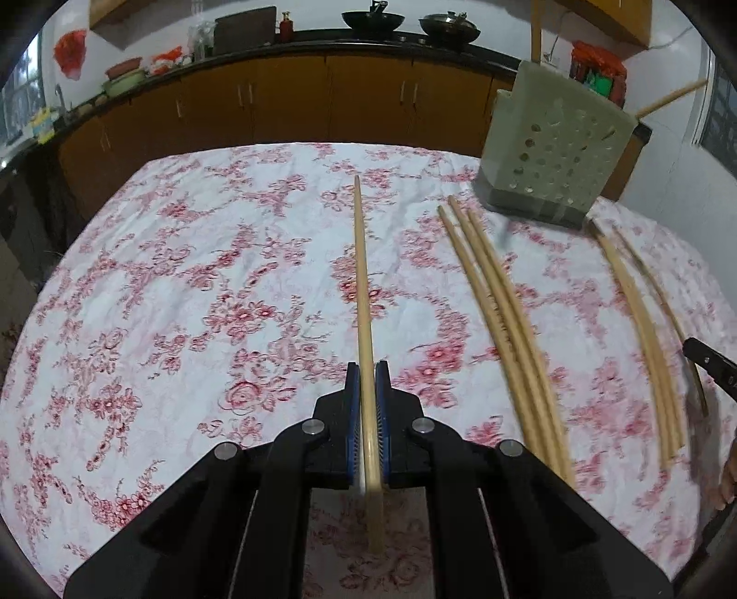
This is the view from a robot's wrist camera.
Query: How far back from the lens is the surface at (573, 197)? [cm] Number only.
Result: 21.3
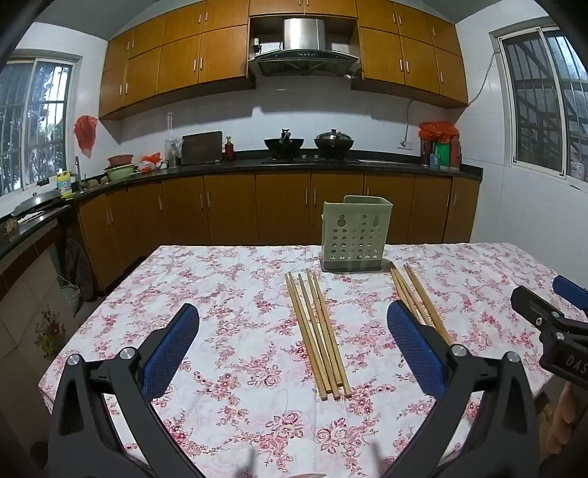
Query: How far back from the lens is the surface at (314, 116)? [cm] Number only.
Result: 186.2
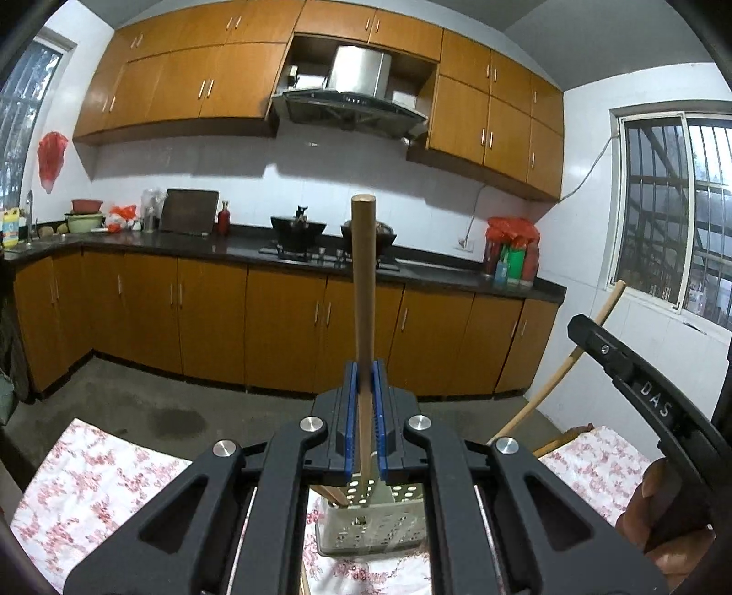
Query: How far back from the lens is the surface at (289, 67)? [cm] Number only.
Result: 130.0
